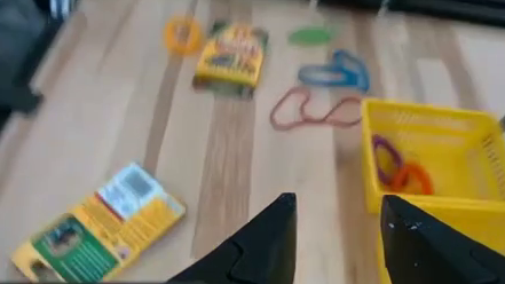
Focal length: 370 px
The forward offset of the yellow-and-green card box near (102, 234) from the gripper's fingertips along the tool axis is 15.6 cm.
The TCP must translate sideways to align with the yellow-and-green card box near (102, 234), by 17.3 cm left.
